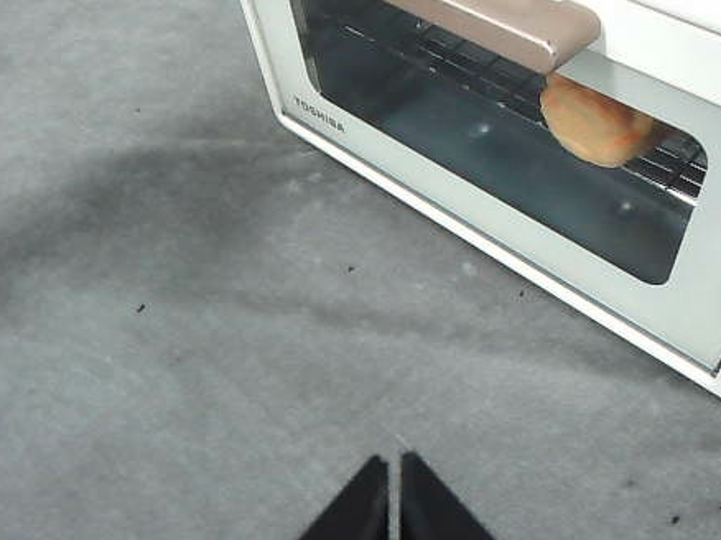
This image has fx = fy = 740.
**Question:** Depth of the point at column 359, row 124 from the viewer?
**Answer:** About 425 millimetres.

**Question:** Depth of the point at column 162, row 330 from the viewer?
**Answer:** About 429 millimetres.

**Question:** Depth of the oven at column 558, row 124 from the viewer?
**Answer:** About 313 millimetres.

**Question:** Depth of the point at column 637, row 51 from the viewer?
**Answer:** About 247 millimetres.

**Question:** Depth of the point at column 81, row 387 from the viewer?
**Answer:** About 412 millimetres.

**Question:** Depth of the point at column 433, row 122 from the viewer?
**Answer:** About 475 millimetres.

